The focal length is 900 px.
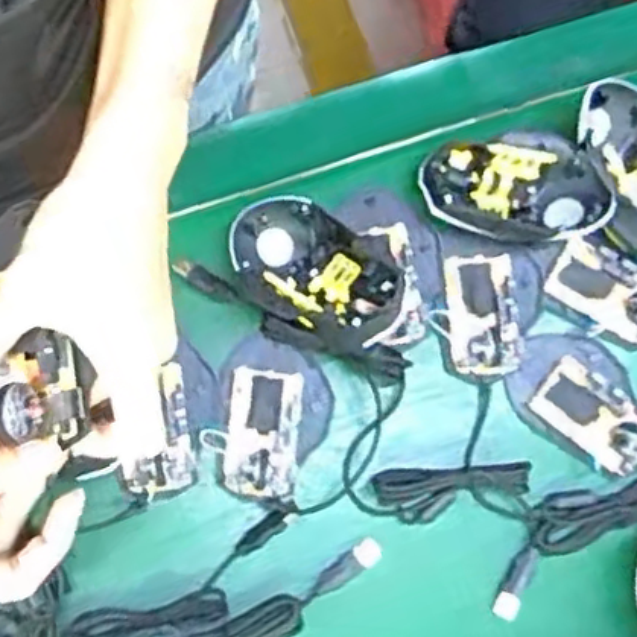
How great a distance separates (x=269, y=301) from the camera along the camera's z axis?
23.37 inches

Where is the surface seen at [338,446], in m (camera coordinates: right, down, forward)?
(0.012, 0.084, 0.589)

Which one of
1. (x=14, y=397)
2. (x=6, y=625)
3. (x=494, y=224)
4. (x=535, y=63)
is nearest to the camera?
(x=14, y=397)

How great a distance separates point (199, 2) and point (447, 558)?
0.38m

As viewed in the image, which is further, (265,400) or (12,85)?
(265,400)

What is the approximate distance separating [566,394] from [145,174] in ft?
1.17

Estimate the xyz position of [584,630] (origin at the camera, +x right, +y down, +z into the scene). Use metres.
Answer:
(0.166, 0.196, 0.577)

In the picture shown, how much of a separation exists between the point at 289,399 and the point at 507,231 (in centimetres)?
18.1

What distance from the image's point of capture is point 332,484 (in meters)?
0.58

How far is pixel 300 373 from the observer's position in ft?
1.95

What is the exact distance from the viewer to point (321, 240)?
0.60m

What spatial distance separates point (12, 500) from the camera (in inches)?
15.22

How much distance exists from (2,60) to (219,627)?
0.35 meters

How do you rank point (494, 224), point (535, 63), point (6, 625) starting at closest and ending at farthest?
point (6, 625)
point (494, 224)
point (535, 63)

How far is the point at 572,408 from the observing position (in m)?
0.61

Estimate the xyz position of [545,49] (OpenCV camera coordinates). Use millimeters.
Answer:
(163, -195, 677)

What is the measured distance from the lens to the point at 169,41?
363 millimetres

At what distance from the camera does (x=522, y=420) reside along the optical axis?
0.61 m

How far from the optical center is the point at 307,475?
583mm

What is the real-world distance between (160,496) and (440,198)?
0.875ft

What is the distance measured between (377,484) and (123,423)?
24.5 cm

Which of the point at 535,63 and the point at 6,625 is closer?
the point at 6,625

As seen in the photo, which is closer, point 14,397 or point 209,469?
point 14,397
